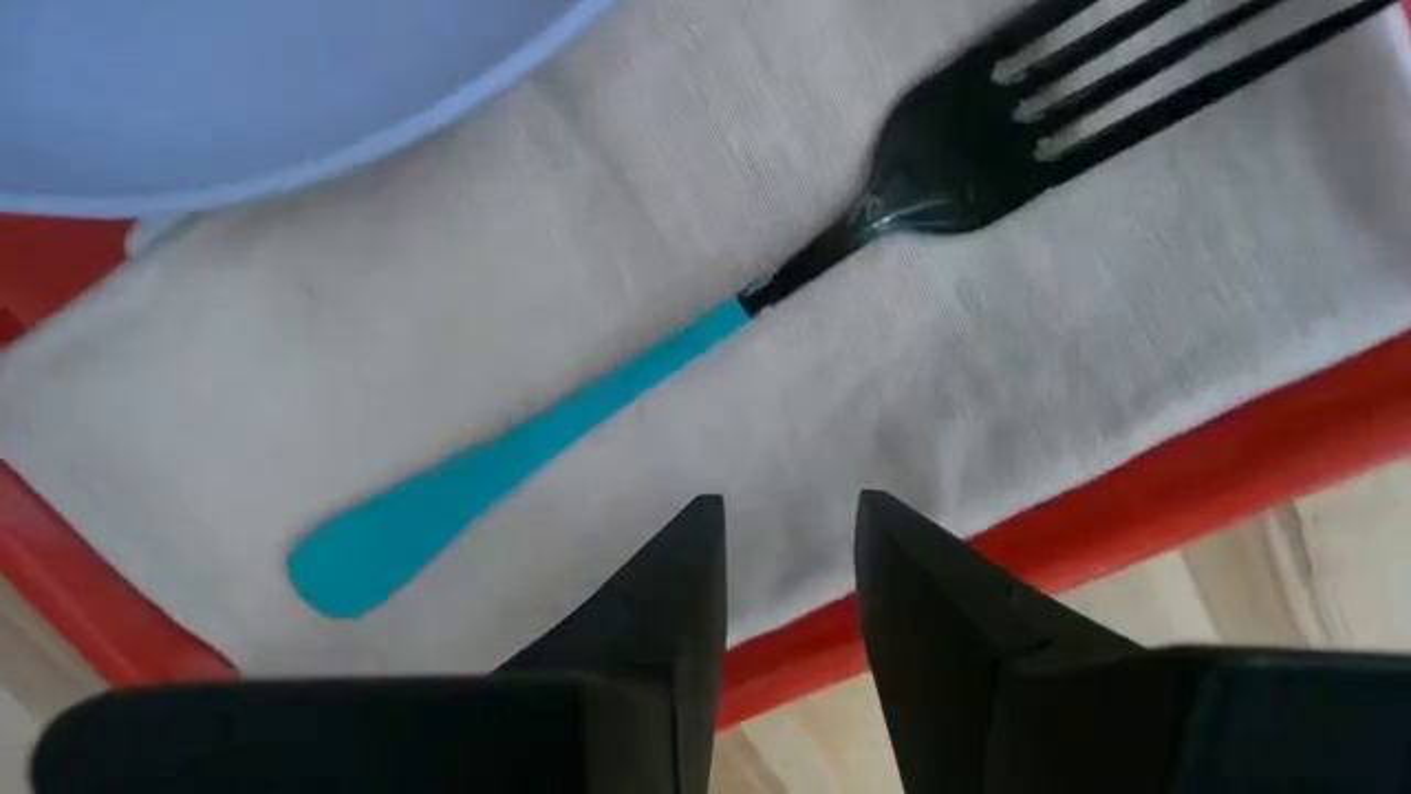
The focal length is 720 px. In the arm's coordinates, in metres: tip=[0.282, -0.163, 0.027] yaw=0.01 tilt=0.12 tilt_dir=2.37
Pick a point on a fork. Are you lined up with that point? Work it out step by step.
Fork: pixel (530, 451)
Where the gripper would land: (788, 466)
Gap right in the picture ≈ -0.049 m
Gap up in the picture ≈ 0.000 m
Picture right, in the arm's axes = (cos(yaw), sin(yaw)) = (cos(0.01), sin(0.01)) = (1.000, 0.010)
Picture up, in the arm's axes = (-sin(yaw), cos(yaw)) = (-0.010, 1.000)
Move = gap right · picture right + gap up · picture up = -0.049 · (1.000, 0.010) + 0.000 · (-0.010, 1.000) = (-0.049, 0.000) m
Goal = tip + move = (0.282, -0.163) + (-0.049, 0.000) = (0.233, -0.163) m
Length of the move = √((-0.049)² + 0.000²) = 0.049 m
Lined up (within 0.02 m)? 0.049 ≥ 0.02, so no
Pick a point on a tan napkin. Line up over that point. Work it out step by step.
Tan napkin: pixel (1105, 287)
Where the gripper would land: (788, 466)
Gap right in the picture ≈ 0.051 m
Gap up in the picture ≈ 0.033 m
Picture right, in the arm's axes = (cos(yaw), sin(yaw)) = (cos(0.01), sin(0.01)) = (1.000, 0.010)
Picture up, in the arm's axes = (-sin(yaw), cos(yaw)) = (-0.010, 1.000)
Move = gap right · picture right + gap up · picture up = 0.051 · (1.000, 0.010) + 0.033 · (-0.010, 1.000) = (0.051, 0.034) m
Goal = tip + move = (0.282, -0.163) + (0.051, 0.034) = (0.333, -0.129) m
Length of the move = √(0.051² + 0.034²) = 0.061 m
Lined up before the move (within 0.02 m)? 0.061 ≥ 0.02, so no
